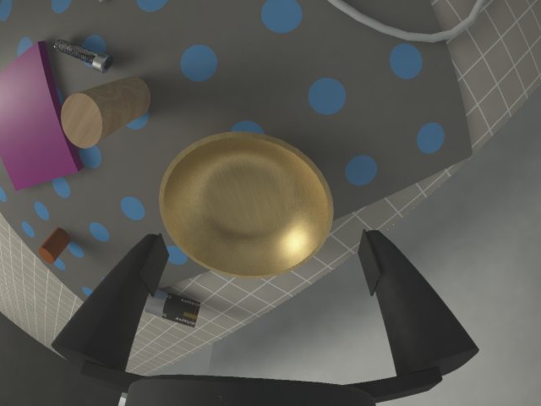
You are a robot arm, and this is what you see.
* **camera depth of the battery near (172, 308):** 21.7 centimeters
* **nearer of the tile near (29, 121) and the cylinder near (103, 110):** the cylinder
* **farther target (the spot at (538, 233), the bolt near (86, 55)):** the spot at (538, 233)
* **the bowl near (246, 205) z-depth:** 17.4 centimeters
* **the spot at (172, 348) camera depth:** 31.2 centimeters
